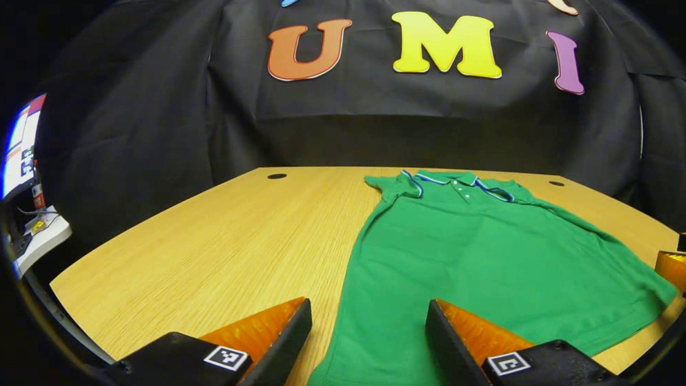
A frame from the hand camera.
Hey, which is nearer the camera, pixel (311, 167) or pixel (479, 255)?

pixel (479, 255)

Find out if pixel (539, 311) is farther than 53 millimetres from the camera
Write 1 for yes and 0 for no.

1

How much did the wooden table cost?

Can't tell from the photo.

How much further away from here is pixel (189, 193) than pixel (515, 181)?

211 millimetres

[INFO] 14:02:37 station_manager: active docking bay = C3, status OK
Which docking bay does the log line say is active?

The log line says the active docking bay is C3.

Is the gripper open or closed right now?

The gripper is open, with a gap between its two fingers.

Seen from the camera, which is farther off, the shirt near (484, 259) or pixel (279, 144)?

pixel (279, 144)

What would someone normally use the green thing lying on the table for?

It's a shirt, normally worn on the upper body.

